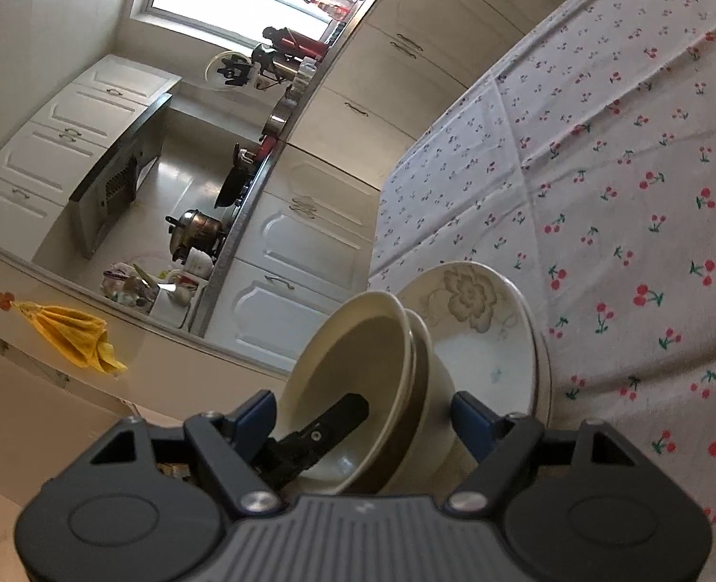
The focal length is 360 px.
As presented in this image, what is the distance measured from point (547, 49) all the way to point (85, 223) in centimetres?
166.4

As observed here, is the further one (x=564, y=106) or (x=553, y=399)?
(x=564, y=106)

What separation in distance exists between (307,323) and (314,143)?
3.061 ft

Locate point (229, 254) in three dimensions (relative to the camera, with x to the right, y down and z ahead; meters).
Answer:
(-0.476, -0.140, 1.274)

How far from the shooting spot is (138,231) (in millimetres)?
1602

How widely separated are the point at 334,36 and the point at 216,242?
1250mm

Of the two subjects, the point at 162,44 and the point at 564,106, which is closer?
the point at 564,106

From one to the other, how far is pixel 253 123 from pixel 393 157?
0.938 metres

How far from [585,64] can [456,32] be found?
4.056ft

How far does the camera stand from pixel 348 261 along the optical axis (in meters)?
1.575

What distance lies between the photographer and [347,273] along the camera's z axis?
154.1 centimetres

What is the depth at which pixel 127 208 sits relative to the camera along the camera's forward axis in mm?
1614

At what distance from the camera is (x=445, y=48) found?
117.7 centimetres

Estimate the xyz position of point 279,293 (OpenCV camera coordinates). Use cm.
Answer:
(-29.3, 0.7, 132.4)

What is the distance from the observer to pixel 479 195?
0.955ft

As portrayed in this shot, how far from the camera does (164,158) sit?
1867 mm

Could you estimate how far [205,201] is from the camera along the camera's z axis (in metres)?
1.904

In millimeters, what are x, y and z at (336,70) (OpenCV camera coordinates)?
(-97, -955, 1344)

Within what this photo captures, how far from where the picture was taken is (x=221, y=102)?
1.865 metres

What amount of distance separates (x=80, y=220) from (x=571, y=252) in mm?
1632

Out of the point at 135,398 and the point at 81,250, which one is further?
the point at 81,250

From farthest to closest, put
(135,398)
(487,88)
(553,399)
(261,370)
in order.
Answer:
(261,370), (135,398), (487,88), (553,399)

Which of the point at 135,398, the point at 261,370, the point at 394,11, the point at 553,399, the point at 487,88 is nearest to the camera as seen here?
the point at 553,399
